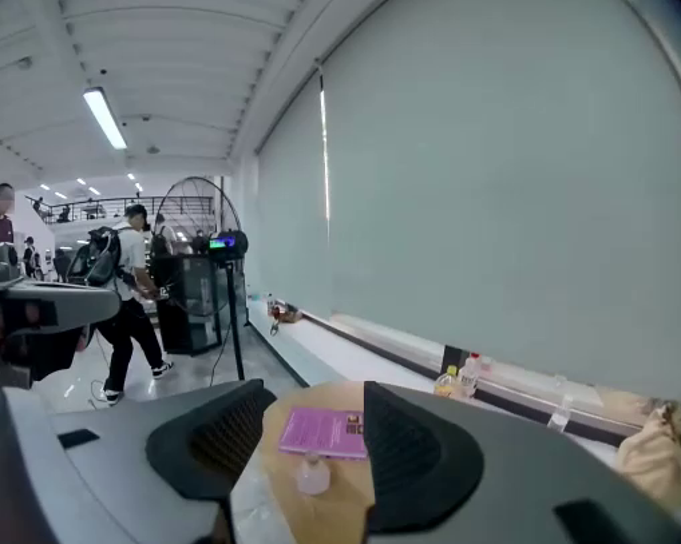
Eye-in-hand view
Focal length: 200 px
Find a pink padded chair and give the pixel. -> not in this picture
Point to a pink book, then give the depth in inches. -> (323, 431), 18.7 inches
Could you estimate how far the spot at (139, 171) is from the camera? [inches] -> 86.4 inches
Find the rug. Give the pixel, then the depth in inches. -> not in view
